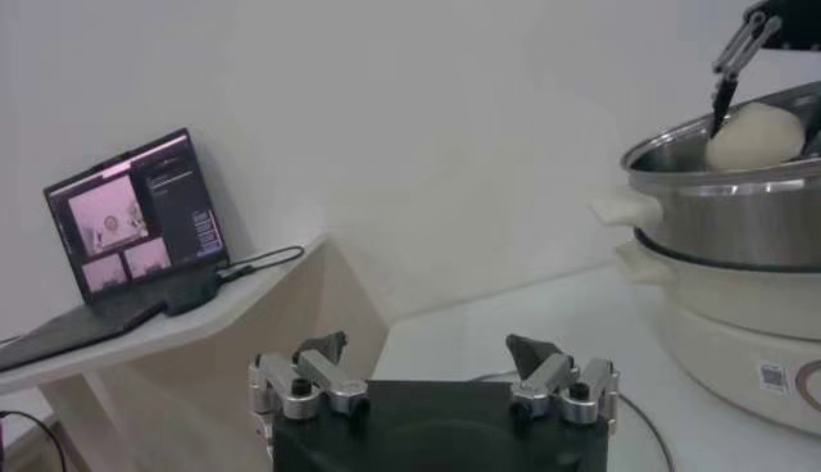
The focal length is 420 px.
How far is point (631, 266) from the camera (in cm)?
39.6
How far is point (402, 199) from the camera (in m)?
0.72
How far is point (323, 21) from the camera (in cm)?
66.8
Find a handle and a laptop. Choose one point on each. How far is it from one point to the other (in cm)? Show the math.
Handle: at (625, 207), depth ~ 36.4 cm
Laptop: at (132, 208), depth ~ 77.6 cm
Offset in the image plane ~ 70.4 cm
Depth offset = 77.6 - 36.4 = 41.2 cm
Total distance = sqrt(offset in the image plane**2 + depth offset**2) = sqrt(70.4**2 + 41.2**2) = 81.6 cm
